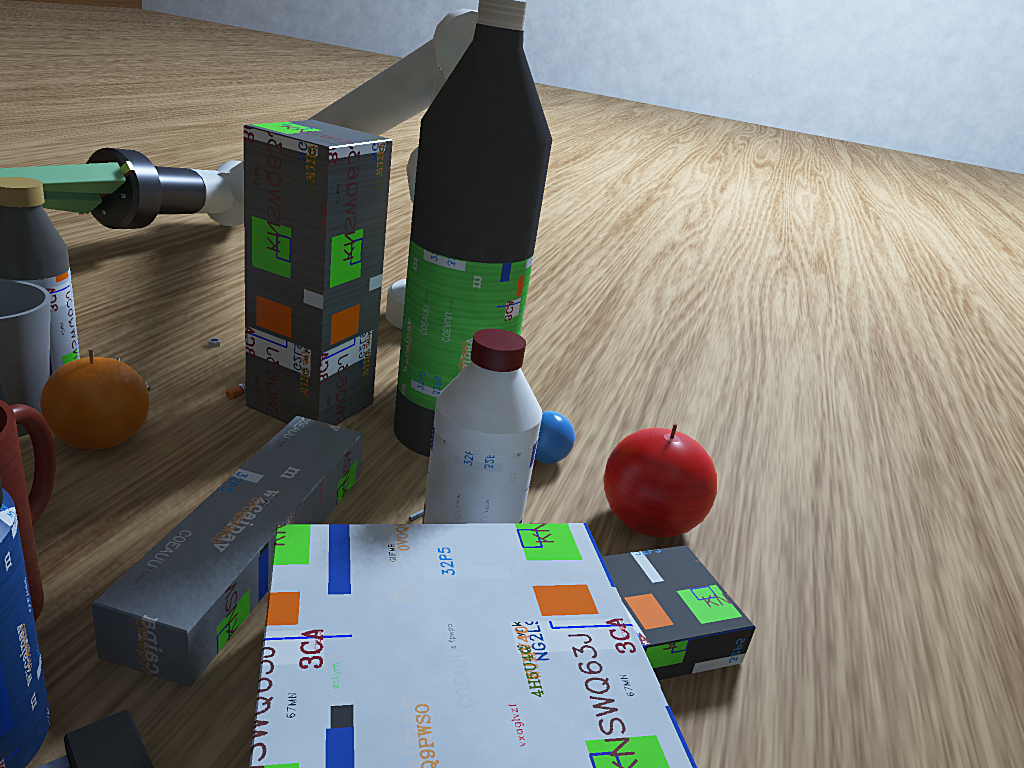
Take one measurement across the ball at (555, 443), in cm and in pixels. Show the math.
Physical size ≈ 3.6 cm
Endpoints: (552, 462), (560, 414)
Size in pixels = √((560 − 552)² + (462 − 414)²) = 49 px
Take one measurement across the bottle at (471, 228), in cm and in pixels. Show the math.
Physical size ≈ 8.3 cm
Endpoints: (412, 223), (536, 234)
Size in pixels = √((536 − 412)² + (234 − 223)²) = 124 px
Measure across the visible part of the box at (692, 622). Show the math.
Physical size ≈ 7.3 cm
Endpoints: (659, 549), (713, 668)
Size in pixels = √((713 − 659)² + (668 − 549)²) = 131 px
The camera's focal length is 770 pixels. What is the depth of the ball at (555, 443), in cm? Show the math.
Depth = focal length × physical size ÷ size in pixels = 770 × 3.6 ÷ 49 = 56.6 cm
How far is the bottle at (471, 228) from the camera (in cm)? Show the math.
Depth = focal length × physical size ÷ size in pixels = 770 × 8.3 ÷ 124 = 51.5 cm
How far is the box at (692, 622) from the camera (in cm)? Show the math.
Depth = focal length × physical size ÷ size in pixels = 770 × 7.3 ÷ 131 = 42.9 cm
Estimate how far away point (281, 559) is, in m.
0.356
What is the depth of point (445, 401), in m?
0.435
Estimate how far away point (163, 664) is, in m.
0.360
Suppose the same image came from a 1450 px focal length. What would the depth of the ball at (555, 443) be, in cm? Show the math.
Depth = focal length × physical size ÷ size in pixels = 1450 × 3.6 ÷ 49 = 106.5 cm
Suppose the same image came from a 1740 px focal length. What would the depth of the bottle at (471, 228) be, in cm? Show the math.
Depth = focal length × physical size ÷ size in pixels = 1740 × 8.3 ÷ 124 = 116.5 cm
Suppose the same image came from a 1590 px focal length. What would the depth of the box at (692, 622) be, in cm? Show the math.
Depth = focal length × physical size ÷ size in pixels = 1590 × 7.3 ÷ 131 = 88.6 cm
